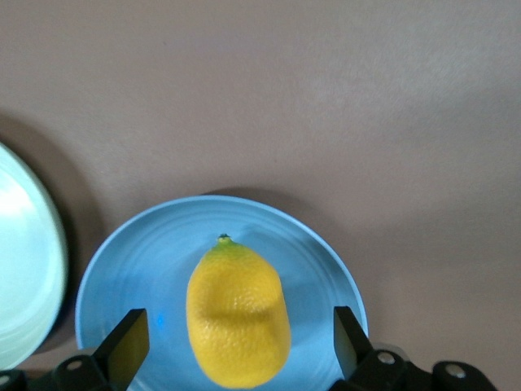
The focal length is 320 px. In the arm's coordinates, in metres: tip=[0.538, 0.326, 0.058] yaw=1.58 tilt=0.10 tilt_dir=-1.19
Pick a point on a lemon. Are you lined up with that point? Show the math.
Lemon: pixel (238, 315)
Going straight down, the gripper lands at: (242, 310)
Offset right in the image: about -0.001 m
Offset up in the image: about -0.003 m
Image right, in the arm's axes = (cos(yaw), sin(yaw)) = (cos(1.58), sin(1.58)) = (-0.009, 1.000)
Image up, in the arm's axes = (-sin(yaw), cos(yaw)) = (-1.000, -0.009)
Move = offset right * image right + offset up * image up = -0.001 * (-0.009, 1.000) + (-0.003) * (-1.000, -0.009) = (0.003, -0.001) m
Goal = tip + move = (0.538, 0.326) + (0.003, -0.001) = (0.541, 0.325) m
Length of the move = sqrt(0.003^2 + (-0.001)^2) = 0.003 m
Lined up (within 0.02 m)? 0.003 < 0.02, so yes
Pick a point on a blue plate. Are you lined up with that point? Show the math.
Blue plate: pixel (130, 269)
Going straight down, the gripper lands at: (242, 310)
Offset right in the image: about -0.083 m
Offset up in the image: about 0.004 m
Image right, in the arm's axes = (cos(yaw), sin(yaw)) = (cos(1.58), sin(1.58)) = (-0.009, 1.000)
Image up, in the arm's axes = (-sin(yaw), cos(yaw)) = (-1.000, -0.009)
Move = offset right * image right + offset up * image up = -0.083 * (-0.009, 1.000) + 0.004 * (-1.000, -0.009) = (-0.003, -0.083) m
Goal = tip + move = (0.538, 0.326) + (-0.003, -0.083) = (0.535, 0.243) m
Length of the move = sqrt((-0.003)^2 + (-0.083)^2) = 0.083 m
Lined up (within 0.02 m)? 0.083 >= 0.02, so no
